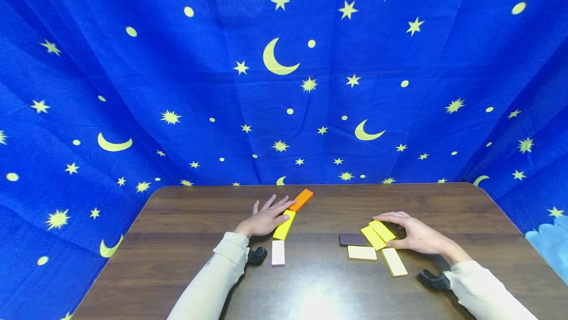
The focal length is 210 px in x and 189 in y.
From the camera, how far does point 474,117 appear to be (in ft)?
1.565

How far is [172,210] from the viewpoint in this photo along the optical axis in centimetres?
61.0

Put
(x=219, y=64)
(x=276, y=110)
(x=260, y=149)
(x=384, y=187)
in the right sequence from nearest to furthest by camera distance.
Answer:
(x=219, y=64) < (x=276, y=110) < (x=260, y=149) < (x=384, y=187)

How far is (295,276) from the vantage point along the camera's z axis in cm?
46.2

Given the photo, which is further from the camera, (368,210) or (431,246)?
(368,210)

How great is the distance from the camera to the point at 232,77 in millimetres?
417

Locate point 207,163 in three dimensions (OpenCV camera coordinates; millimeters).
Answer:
(-224, 11, 599)

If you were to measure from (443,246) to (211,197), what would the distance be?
594 millimetres

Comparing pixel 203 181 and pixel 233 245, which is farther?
pixel 203 181

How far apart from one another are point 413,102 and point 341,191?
32.5 centimetres

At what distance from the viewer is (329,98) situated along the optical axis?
1.506 feet

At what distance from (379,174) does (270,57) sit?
1.493 ft

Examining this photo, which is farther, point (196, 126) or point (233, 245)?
point (196, 126)

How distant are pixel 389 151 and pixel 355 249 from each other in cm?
28.2

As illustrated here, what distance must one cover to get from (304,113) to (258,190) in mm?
319

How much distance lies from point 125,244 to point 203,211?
0.662 feet

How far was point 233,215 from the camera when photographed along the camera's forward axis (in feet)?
1.949

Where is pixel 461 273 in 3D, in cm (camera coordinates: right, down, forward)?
(32.2, 23.1, 38.4)

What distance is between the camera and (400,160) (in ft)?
1.848

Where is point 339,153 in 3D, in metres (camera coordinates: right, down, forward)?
(0.148, -0.021, 0.573)

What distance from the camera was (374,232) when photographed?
20.21 inches

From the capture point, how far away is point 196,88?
17.00 inches

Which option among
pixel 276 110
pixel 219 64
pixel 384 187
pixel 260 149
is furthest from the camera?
pixel 384 187
